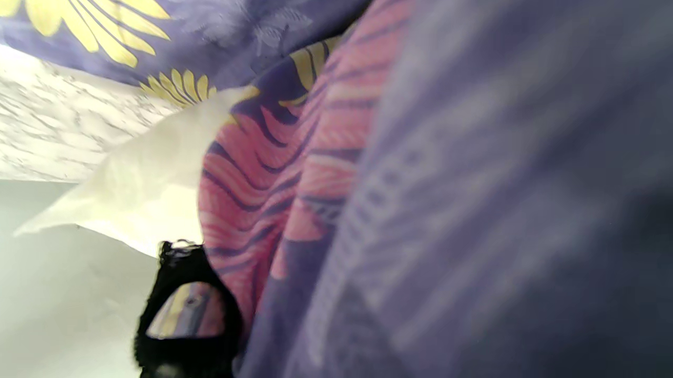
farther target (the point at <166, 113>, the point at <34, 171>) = point at <34, 171>
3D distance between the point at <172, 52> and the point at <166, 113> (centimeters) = 9
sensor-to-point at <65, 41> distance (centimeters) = 15
